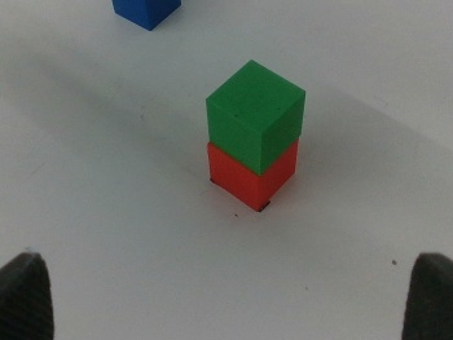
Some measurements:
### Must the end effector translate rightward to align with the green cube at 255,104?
Yes

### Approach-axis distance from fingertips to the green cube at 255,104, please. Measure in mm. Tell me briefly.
Roughly 282mm ahead of the tips.

